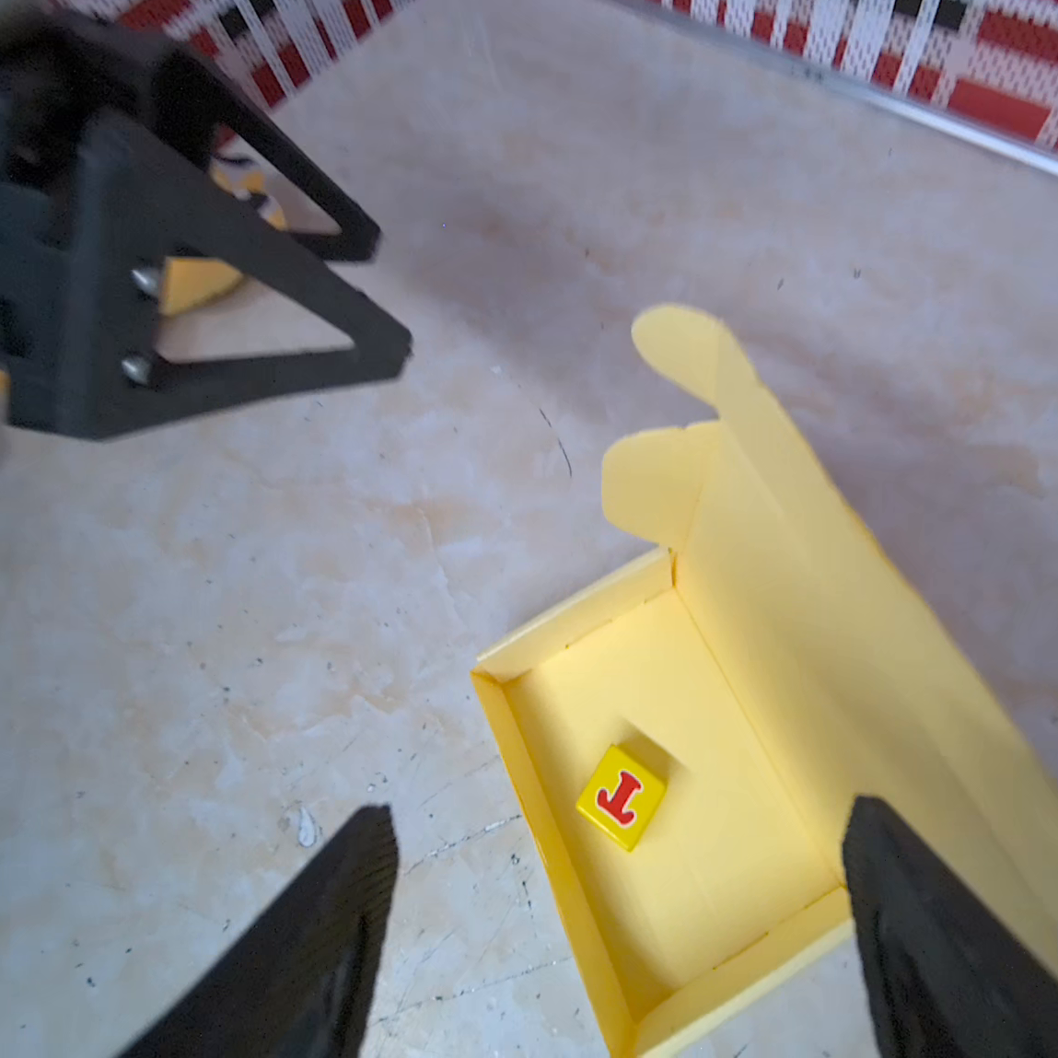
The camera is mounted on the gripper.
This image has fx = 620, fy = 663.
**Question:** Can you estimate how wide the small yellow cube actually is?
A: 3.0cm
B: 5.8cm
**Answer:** A

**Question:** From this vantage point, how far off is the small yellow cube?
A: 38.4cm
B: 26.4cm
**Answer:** B

